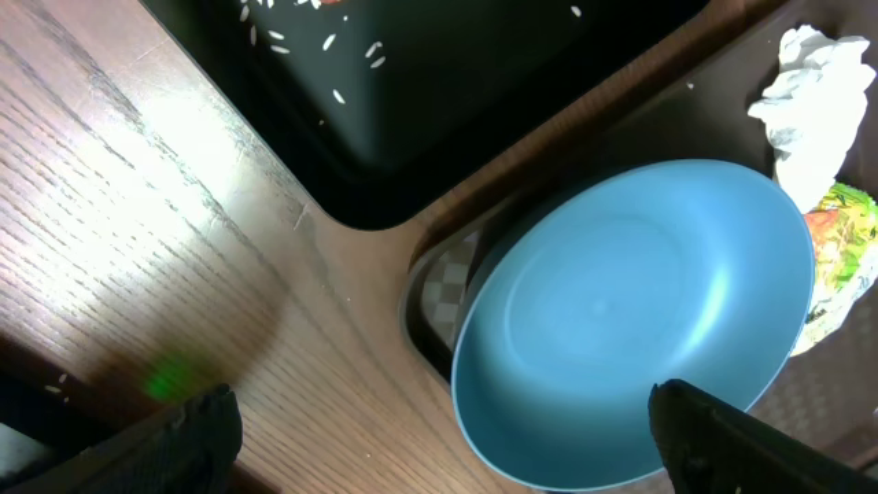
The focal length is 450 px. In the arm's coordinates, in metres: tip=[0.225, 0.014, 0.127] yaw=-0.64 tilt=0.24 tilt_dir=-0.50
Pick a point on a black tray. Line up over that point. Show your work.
Black tray: pixel (464, 88)
Going straight down, the gripper lands at: (381, 228)
Gap right in the image ≈ 0.044 m
Gap up in the image ≈ 0.054 m
Image right, in the arm's axes = (cos(yaw), sin(yaw)) = (cos(-0.64), sin(-0.64)) = (0.802, -0.597)
Image up, in the arm's axes = (-sin(yaw), cos(yaw)) = (0.597, 0.802)
Move = gap right × image right + gap up × image up = 0.044 × (0.802, -0.597) + 0.054 × (0.597, 0.802) = (0.068, 0.017) m
New position = tip + move = (0.225, 0.014) + (0.068, 0.017) = (0.293, 0.031) m
Distance to move = √(0.068² + 0.017²) = 0.070 m
Lined up before moving (within 0.02 m)? 0.070 ≥ 0.02, so no
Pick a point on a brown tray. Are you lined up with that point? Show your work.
Brown tray: pixel (693, 124)
Going straight down, the gripper lands at: (381, 228)
Gap right in the image ≈ 0.170 m
Gap up in the image ≈ 0.034 m
Image right, in the arm's axes = (cos(yaw), sin(yaw)) = (cos(-0.64), sin(-0.64)) = (0.802, -0.597)
Image up, in the arm's axes = (-sin(yaw), cos(yaw)) = (0.597, 0.802)
Move = gap right × image right + gap up × image up = 0.170 × (0.802, -0.597) + 0.034 × (0.597, 0.802) = (0.157, -0.074) m
New position = tip + move = (0.225, 0.014) + (0.157, -0.074) = (0.382, -0.060) m
Distance to move = √(0.157² + (-0.074)²) = 0.174 m
Lined up (within 0.02 m)? 0.174 ≥ 0.02, so no
